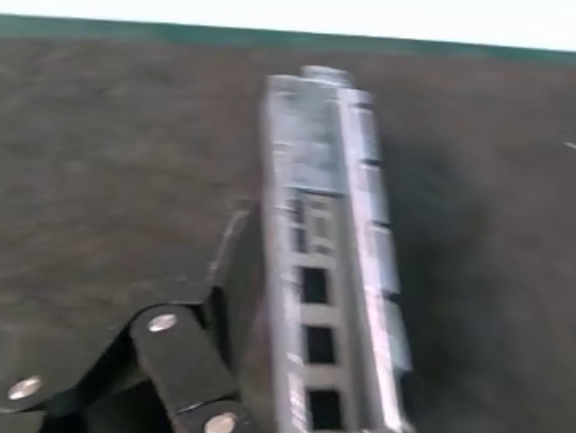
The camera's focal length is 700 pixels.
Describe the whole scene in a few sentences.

A long silvery object with a row of square dark openings stands out against a dark brownish-grey surface. Black jointed parts with shiny round fasteners reach in from the lower left. A green strip and a bright white area run along the top, and the image is somewhat blurry.

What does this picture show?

It shows a blurry close view of a long silvery slotted object beside black jointed gripper parts, over a dark surface.

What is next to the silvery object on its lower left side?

A black jointed mechanism with shiny round fasteners is next to it.

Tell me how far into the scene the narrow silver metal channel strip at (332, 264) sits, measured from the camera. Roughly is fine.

22 cm

